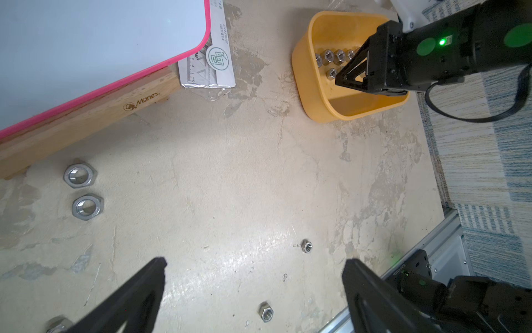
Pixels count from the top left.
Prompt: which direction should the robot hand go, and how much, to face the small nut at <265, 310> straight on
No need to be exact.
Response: Right: 1 centimeter / down: 21 centimeters

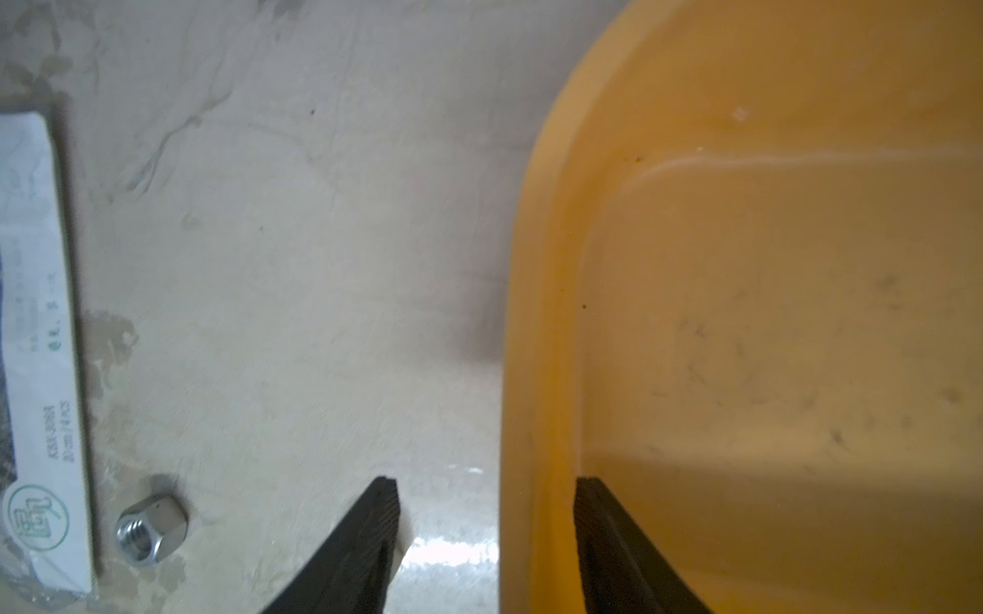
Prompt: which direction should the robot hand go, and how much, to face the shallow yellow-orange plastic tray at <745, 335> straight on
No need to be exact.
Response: Right: 8 centimeters / up: 3 centimeters

